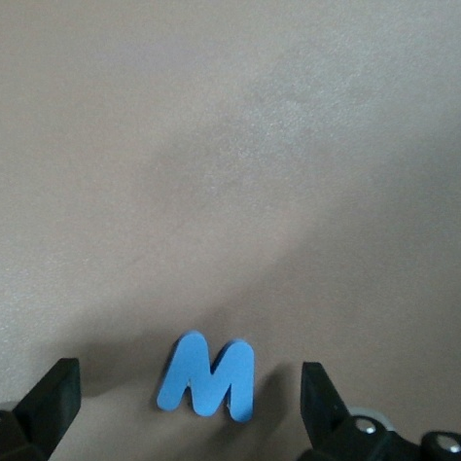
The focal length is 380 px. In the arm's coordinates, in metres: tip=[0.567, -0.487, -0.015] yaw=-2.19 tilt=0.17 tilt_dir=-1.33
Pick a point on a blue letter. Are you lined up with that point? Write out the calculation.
Blue letter: at (232, 374)
Spot straight below the gripper: (191, 380)
Gap right in the image ≈ 0.017 m
Gap up in the image ≈ 0.006 m
Image right, in the arm's axes = (cos(yaw), sin(yaw)) = (cos(-2.19), sin(-2.19)) = (-0.580, -0.814)
Image up, in the arm's axes = (-sin(yaw), cos(yaw)) = (0.814, -0.580)
Move = gap right * image right + gap up * image up = 0.017 * (-0.580, -0.814) + 0.006 * (0.814, -0.580) = (-0.005, -0.017) m
Goal = tip + move = (0.567, -0.487) + (-0.005, -0.017) = (0.562, -0.504) m
Length of the move = sqrt((-0.005)^2 + (-0.017)^2) = 0.018 m
Lined up (within 0.02 m)? 0.018 < 0.02, so yes
